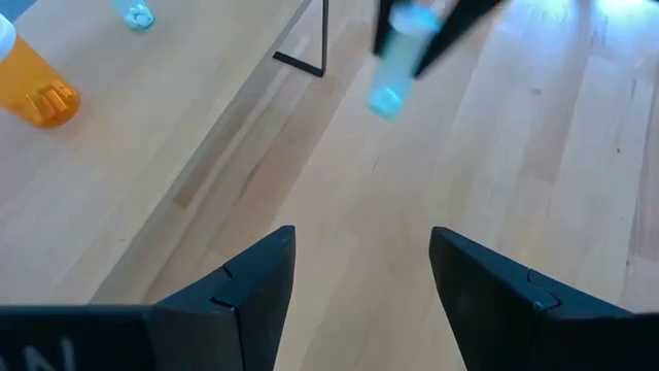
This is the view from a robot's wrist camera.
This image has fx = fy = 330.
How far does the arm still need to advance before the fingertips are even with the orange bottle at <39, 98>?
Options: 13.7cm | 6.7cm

13.7cm

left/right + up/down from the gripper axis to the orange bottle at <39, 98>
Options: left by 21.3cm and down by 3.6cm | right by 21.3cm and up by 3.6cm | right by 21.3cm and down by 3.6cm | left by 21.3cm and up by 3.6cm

left by 21.3cm and up by 3.6cm

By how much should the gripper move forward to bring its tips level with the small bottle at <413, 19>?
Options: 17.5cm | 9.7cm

9.7cm

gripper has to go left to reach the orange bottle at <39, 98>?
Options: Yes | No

Yes

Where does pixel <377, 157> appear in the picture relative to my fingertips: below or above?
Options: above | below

above

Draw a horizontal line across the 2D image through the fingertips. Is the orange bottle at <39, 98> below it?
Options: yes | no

no

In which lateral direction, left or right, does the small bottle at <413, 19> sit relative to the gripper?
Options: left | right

right

